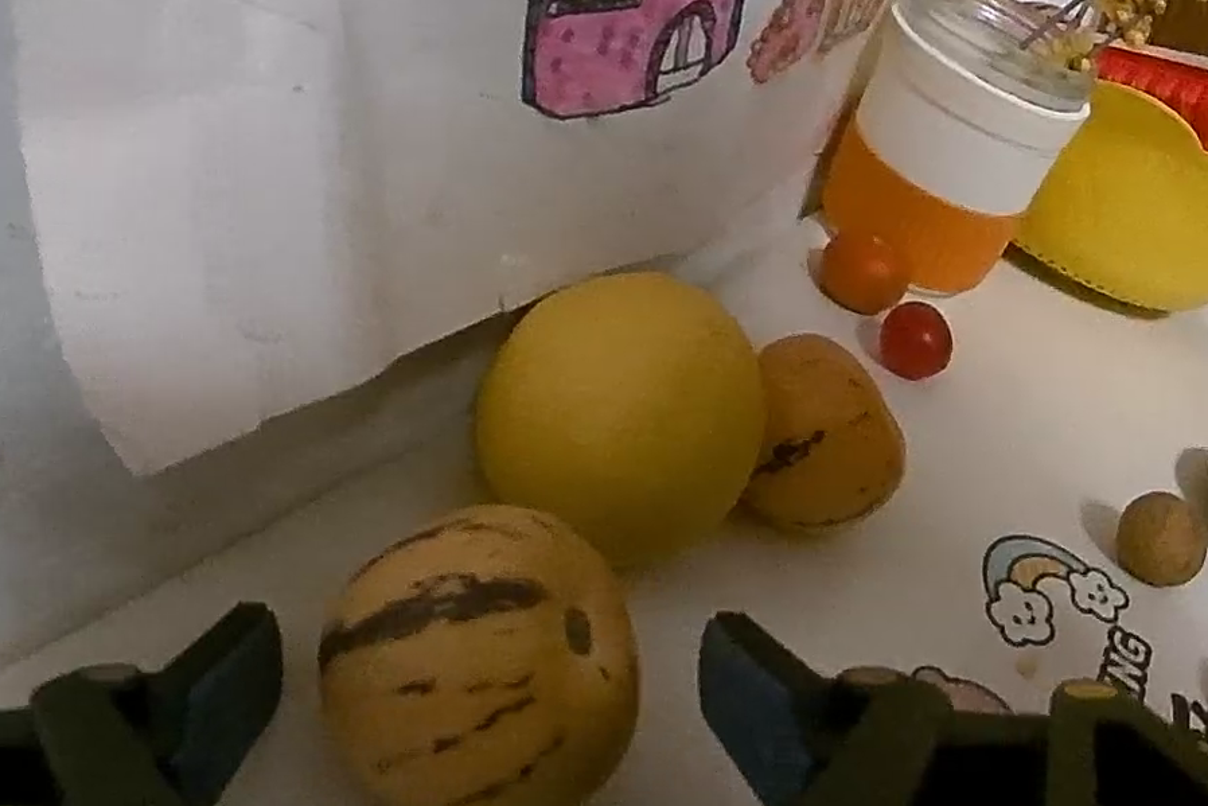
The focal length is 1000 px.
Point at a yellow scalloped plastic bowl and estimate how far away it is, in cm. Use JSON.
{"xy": [1149, 218], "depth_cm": 35.2}
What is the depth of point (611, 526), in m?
0.185
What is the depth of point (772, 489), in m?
0.211
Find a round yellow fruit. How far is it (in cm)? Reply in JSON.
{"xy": [476, 662], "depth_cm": 12.8}
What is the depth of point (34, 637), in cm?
15.8
